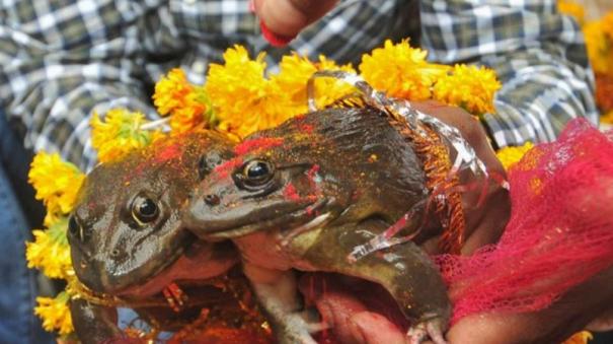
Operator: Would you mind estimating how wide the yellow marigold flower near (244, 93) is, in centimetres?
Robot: approximately 4.0 centimetres
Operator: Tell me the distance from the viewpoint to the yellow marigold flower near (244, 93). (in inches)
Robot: approximately 25.3 inches
